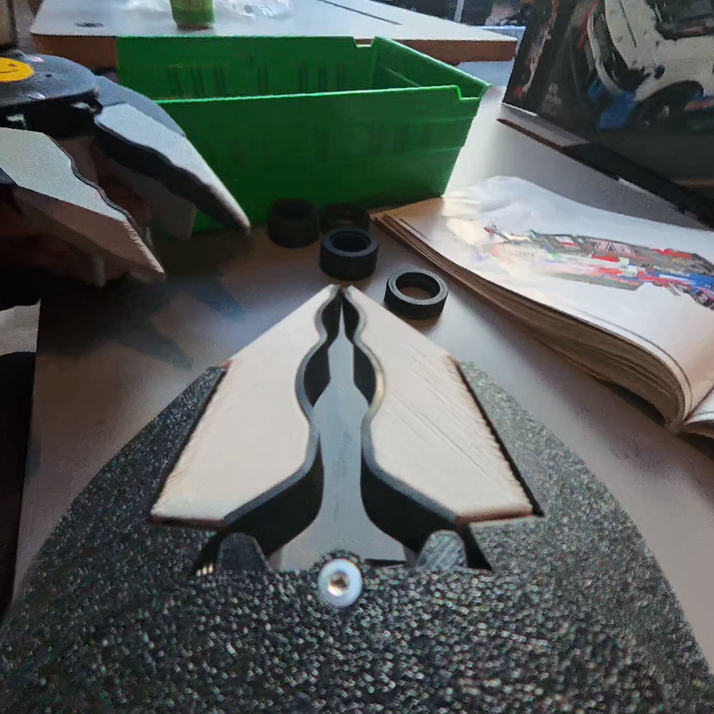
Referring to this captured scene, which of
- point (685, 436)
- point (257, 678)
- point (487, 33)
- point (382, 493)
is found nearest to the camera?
point (257, 678)

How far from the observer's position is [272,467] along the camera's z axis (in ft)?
0.237

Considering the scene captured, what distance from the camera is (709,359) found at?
0.229 meters

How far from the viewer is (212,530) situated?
0.064 meters

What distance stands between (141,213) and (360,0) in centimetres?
116.3

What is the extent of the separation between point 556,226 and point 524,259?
0.254 ft

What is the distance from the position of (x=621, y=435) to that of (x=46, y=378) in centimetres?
31.7

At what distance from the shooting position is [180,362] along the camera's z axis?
0.229 meters

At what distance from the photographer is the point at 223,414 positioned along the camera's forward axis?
0.082 meters

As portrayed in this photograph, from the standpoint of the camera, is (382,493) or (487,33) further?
(487,33)

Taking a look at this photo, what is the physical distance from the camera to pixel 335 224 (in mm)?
319

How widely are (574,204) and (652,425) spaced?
253 mm

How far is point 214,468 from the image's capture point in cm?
7.1

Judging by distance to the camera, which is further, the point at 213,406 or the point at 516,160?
the point at 516,160

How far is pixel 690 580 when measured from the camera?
17.8cm

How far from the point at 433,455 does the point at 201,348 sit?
0.197 metres

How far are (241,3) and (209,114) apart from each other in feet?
1.873

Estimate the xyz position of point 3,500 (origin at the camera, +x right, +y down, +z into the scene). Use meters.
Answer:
(-0.156, 0.063, 0.173)

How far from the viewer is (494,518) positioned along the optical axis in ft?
0.220

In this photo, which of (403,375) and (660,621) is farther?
(403,375)

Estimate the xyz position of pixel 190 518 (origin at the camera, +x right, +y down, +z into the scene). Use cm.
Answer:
(-2.7, 2.6, 6.4)

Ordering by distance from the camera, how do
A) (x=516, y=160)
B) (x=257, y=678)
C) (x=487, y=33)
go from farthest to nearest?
(x=487, y=33), (x=516, y=160), (x=257, y=678)

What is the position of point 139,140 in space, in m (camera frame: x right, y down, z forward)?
(-0.104, -0.103, 0.178)
